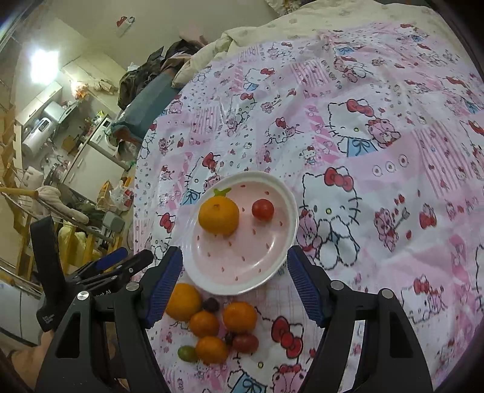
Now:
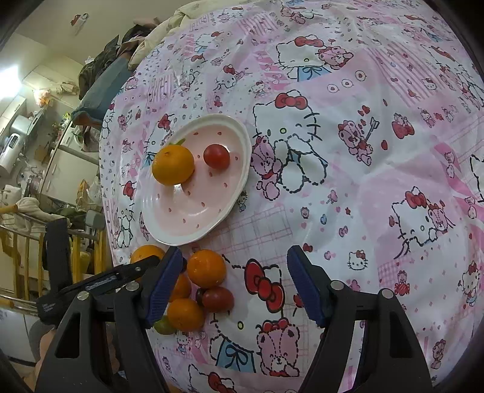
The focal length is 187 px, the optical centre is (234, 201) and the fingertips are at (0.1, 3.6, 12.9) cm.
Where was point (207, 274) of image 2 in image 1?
[240, 321]
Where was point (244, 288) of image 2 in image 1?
[269, 336]
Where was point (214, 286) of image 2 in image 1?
[245, 333]
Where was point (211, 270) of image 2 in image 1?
[244, 319]
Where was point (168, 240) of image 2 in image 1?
[205, 285]
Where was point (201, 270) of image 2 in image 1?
[236, 318]
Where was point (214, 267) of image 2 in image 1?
[247, 317]
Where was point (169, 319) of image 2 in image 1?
[197, 352]
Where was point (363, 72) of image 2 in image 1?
[406, 158]
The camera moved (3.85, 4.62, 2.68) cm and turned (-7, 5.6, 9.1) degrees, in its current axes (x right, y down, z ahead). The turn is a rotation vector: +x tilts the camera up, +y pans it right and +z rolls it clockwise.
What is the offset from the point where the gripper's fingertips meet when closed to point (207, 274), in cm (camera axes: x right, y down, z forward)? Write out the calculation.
Match in image 1: (240, 321)
Lens distortion: too large to triangulate
Depth ≈ 17.8 cm
Right of the camera ≈ -2.7 cm
Down from the camera ≈ 7.4 cm
Offset = (right, down, depth) - fingertips = (-2.7, 7.4, 17.8) - (0.1, 3.6, 12.9) = (-2.8, 3.8, 4.9) cm
Between the fingers? no
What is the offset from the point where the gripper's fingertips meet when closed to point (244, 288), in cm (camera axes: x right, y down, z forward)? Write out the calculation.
Match in image 1: (269, 336)
Lens distortion: too large to triangulate
Depth ≈ 17.8 cm
Right of the camera ≈ 1.0 cm
Down from the camera ≈ 9.0 cm
Offset = (right, down, depth) - fingertips = (1.0, 9.0, 17.8) - (0.1, 3.6, 12.9) = (0.9, 5.4, 4.9) cm
Between the fingers? no
